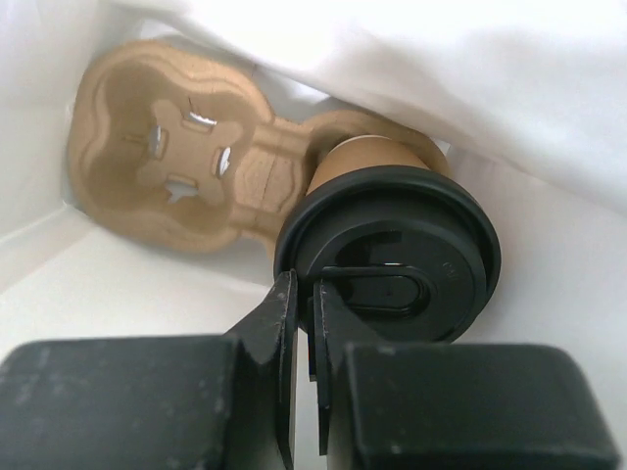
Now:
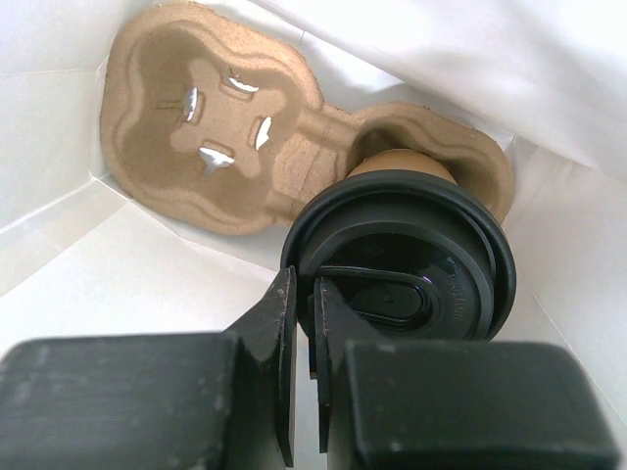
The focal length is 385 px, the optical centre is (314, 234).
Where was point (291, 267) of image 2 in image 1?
[292, 271]
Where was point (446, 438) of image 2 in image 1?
on the gripper
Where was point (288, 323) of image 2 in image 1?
on the gripper
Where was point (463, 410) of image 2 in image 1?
on the gripper
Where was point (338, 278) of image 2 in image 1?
moved
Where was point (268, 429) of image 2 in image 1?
on the gripper
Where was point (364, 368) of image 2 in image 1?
on the gripper
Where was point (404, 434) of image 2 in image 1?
on the gripper
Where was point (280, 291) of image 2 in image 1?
on the gripper
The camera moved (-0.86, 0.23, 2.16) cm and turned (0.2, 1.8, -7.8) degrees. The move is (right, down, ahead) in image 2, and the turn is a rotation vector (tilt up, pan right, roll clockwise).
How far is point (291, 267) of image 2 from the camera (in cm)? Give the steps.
Match in image 1: (292, 271)
Lens distortion: small
Corrected for the turn = (292, 271) rotated by (-0.2, -1.8, 7.8) degrees = (275, 268)
Shift in x = 275 - 291 = -16 px
Pixels from centre = 275 - 314 = -39 px
Depth = (focal length × move right - pixels from centre × move ahead) / shift = (385 × (-0.86) - (-39) × 2.16) / (-16) = (-331.1 - (-84.24)) / (-16) = -246.86 / (-16) = 15.4 cm
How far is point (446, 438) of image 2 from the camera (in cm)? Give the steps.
Match in image 1: it moves with the camera, so can't triangulate
Depth by eye ≈ 2.9 cm
